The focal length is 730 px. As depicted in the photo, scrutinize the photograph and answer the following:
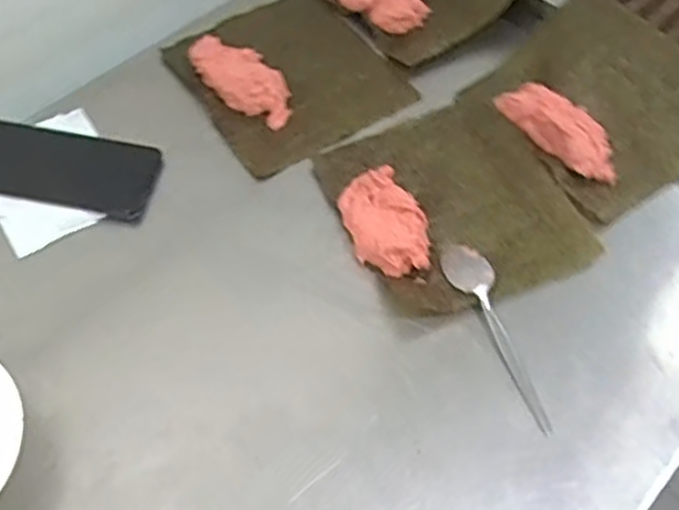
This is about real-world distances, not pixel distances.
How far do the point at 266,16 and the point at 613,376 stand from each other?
49.2 centimetres

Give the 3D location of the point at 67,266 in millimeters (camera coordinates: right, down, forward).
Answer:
(-219, 9, 587)

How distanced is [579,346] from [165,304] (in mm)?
322

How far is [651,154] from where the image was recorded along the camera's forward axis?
2.195ft

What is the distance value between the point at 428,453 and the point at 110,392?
0.23 metres

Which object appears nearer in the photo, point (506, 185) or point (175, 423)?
point (175, 423)

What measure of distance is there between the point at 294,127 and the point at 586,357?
32.9 centimetres

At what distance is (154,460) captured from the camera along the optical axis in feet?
1.66

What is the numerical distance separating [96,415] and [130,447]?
0.115ft

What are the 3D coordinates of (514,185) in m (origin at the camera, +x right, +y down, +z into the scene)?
(0.153, -0.061, 0.638)

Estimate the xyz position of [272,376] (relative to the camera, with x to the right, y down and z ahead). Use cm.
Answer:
(-5.0, 9.0, 54.0)

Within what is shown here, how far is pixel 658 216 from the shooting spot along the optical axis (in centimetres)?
62.7

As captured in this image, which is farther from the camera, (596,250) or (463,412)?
(596,250)

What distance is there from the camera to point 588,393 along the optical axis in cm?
54.1

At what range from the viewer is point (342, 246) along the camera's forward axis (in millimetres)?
609

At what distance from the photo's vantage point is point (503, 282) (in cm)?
58.5

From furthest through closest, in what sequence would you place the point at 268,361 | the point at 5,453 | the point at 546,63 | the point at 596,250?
the point at 546,63 > the point at 596,250 > the point at 268,361 > the point at 5,453

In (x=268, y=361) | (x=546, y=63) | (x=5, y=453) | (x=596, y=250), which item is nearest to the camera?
(x=5, y=453)

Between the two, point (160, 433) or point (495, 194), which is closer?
point (160, 433)

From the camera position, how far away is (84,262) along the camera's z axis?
23.14 inches

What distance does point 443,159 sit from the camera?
25.82 inches

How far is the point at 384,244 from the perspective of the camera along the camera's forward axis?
1.895 feet

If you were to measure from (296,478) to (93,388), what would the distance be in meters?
0.16
